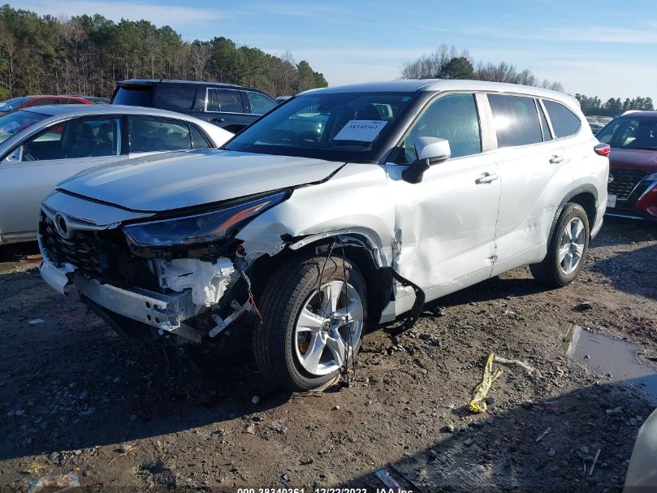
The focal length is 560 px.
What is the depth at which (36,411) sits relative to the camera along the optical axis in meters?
3.21

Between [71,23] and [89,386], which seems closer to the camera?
[89,386]

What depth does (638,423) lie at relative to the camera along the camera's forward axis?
328 centimetres

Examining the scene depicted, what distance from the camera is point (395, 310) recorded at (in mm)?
3716

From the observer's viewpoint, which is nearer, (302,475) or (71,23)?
(302,475)

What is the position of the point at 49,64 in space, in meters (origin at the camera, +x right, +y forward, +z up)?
(-21.24, 42.76, 13.83)

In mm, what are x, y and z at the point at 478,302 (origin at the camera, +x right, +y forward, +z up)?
(1385, 5187, -516)

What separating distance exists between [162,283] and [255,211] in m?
0.61

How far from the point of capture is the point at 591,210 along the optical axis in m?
5.74

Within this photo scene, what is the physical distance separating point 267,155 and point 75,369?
1.91 m

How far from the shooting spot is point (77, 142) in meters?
6.08

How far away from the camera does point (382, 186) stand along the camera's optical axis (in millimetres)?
3514

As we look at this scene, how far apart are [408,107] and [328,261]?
1392mm

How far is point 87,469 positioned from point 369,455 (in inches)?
55.2

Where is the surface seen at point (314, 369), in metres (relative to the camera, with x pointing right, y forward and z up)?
(-0.08, 3.35, -0.73)

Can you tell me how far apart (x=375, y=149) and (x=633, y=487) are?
2374 mm

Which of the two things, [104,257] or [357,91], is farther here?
[357,91]

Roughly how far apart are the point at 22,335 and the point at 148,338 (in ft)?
5.35

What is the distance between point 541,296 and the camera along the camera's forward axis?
5.42m

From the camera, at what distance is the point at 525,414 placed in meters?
3.37

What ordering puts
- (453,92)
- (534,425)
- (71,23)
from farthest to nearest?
(71,23) > (453,92) > (534,425)

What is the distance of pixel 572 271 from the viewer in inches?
223

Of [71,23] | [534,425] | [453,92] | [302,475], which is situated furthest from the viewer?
[71,23]
